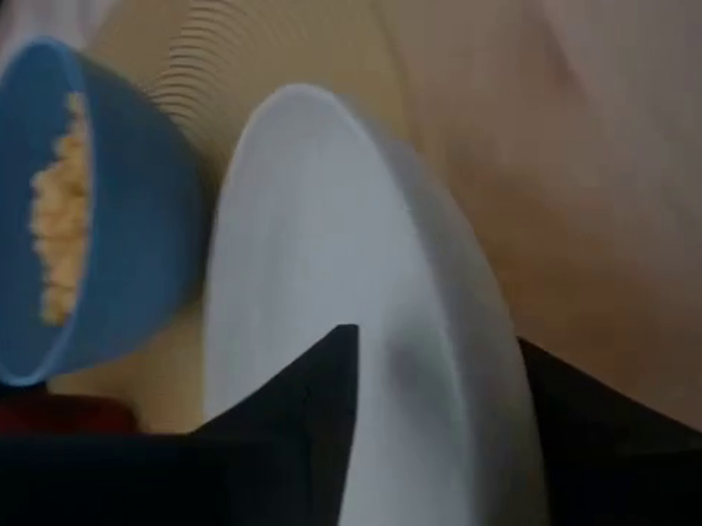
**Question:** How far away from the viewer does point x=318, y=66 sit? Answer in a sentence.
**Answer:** Point x=318, y=66 appears at a camera distance of 8.0 inches.

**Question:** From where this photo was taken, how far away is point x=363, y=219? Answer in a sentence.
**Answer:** The estimated depth of point x=363, y=219 from the camera is 5.3 inches.

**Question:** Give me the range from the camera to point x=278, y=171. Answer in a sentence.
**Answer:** Point x=278, y=171 has a depth from the camera of 6.3 inches.

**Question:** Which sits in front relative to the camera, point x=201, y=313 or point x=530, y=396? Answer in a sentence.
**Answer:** Comparing point x=201, y=313 and point x=530, y=396, the smaller distance from the camera belongs to point x=530, y=396.

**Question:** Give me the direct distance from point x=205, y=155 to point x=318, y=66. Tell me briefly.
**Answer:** Straight-line distance, point x=205, y=155 to point x=318, y=66: 3.3 inches.

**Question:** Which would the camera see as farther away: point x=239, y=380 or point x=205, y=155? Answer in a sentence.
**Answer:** Ranking point x=239, y=380 and point x=205, y=155 by depth, the farther comes out as point x=205, y=155.

